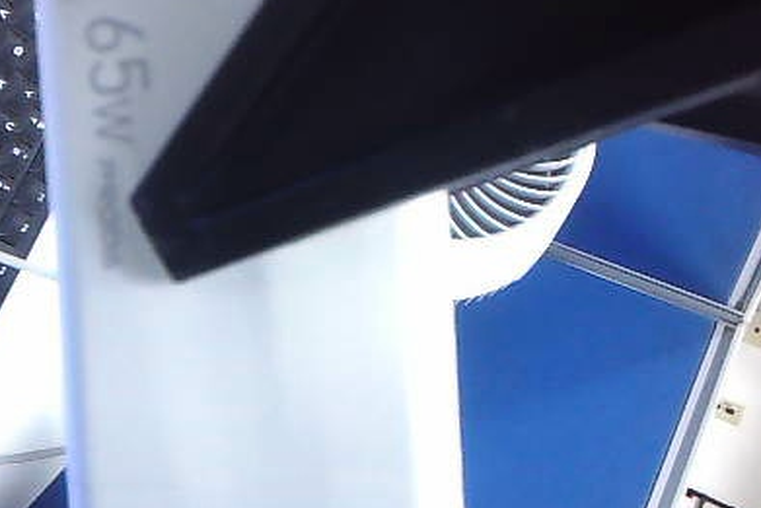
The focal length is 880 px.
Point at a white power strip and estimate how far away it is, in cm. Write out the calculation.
Location: (261, 407)
Opposite edges: (63, 305), (444, 281)
Apparent size = √((444 - 63)² + (305 - 281)²) = 382 px
Physical size ≈ 4.1 cm
Distance from the camera = focal length · physical size / apparent size = 880 · 4.1 / 382 = 9.4 cm
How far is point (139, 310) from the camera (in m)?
0.094
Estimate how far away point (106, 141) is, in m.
0.094
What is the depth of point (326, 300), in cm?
9.5
